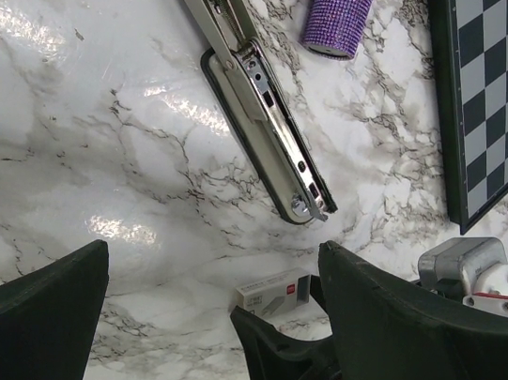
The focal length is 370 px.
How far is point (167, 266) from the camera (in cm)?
26.3
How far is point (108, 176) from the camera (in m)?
0.22
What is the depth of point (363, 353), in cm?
10.0
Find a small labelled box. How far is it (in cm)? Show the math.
Location: (274, 296)
Opposite edges: (269, 276), (281, 314)
Span in pixels = √((281 - 269)² + (314 - 276)²) = 40 px
True span ≈ 3.5 cm
Depth = focal length × true span / span in pixels = 370 × 3.5 / 40 = 32.4 cm
